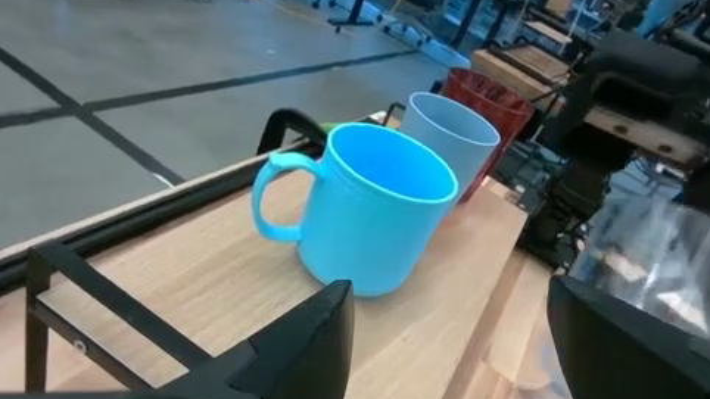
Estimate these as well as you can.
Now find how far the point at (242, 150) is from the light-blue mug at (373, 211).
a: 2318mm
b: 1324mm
a: 2318mm
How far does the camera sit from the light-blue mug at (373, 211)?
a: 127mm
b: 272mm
b: 272mm
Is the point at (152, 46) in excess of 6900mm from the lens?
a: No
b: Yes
a: No
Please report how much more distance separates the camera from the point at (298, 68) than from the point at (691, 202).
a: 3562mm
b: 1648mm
a: 3562mm
